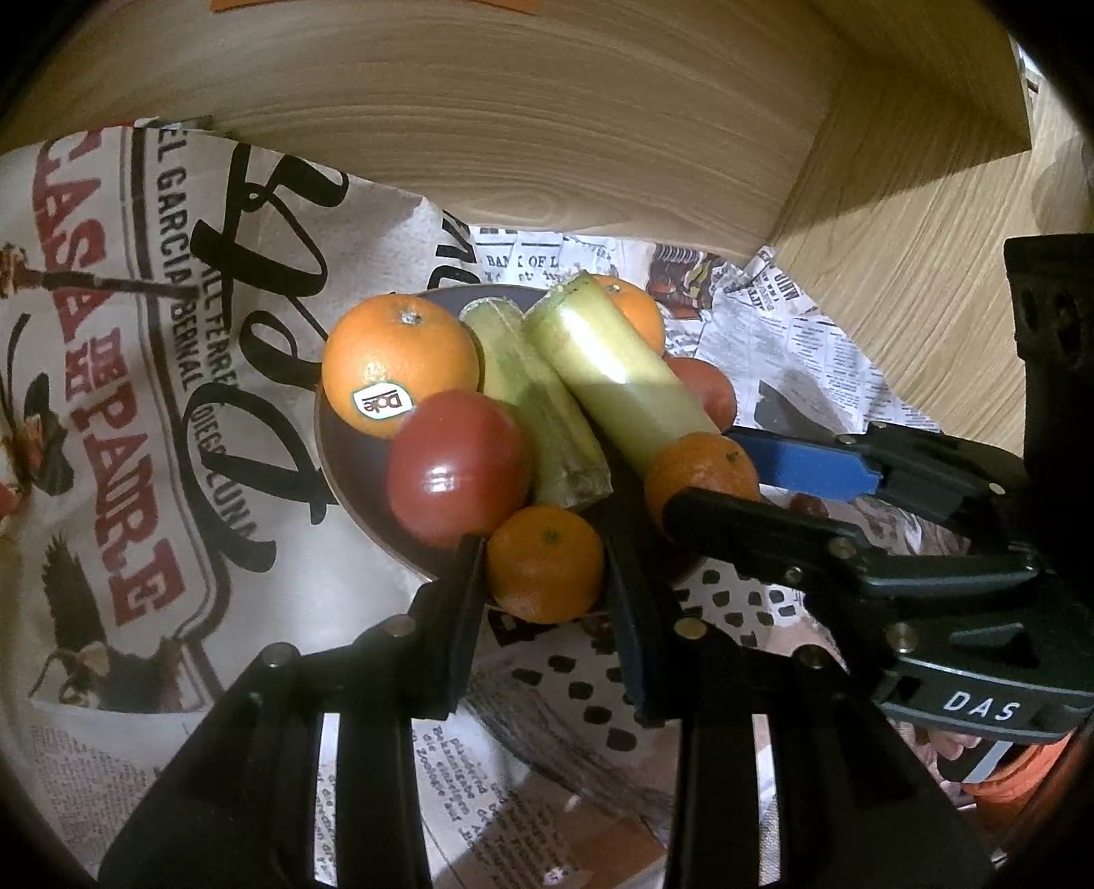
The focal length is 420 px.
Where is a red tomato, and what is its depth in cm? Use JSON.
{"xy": [461, 458], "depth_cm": 11.4}
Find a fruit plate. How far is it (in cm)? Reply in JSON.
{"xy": [351, 458], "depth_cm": 14.3}
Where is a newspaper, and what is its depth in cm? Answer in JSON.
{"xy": [203, 498], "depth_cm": 12.6}
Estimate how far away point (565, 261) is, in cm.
31.9
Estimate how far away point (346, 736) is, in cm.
4.6
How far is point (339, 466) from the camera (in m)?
0.137
